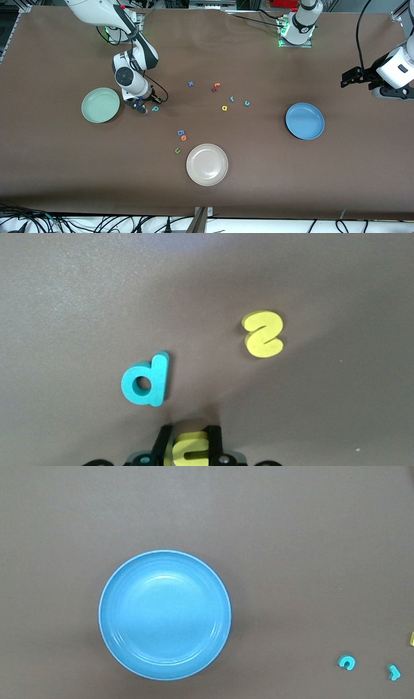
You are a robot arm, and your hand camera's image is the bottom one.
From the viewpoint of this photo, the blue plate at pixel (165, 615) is 555 millimeters away.
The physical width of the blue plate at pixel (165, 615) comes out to 198 millimeters.
